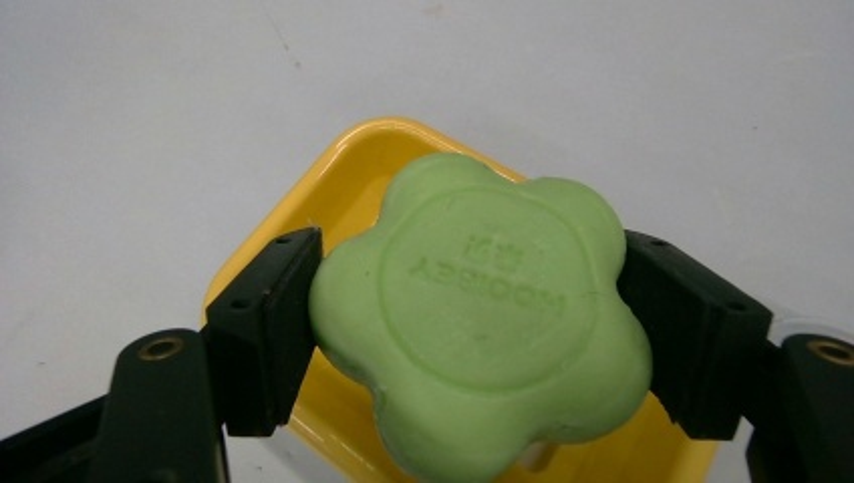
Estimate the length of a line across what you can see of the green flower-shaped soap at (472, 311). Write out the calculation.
Physical size: about 5.7 cm
Opposite edges: (334, 365), (623, 253)
Apparent size = sqrt((623 - 334)^2 + (365 - 253)^2) = 310 px
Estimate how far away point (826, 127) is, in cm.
17.3
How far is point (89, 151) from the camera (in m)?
0.192
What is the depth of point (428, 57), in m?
0.201
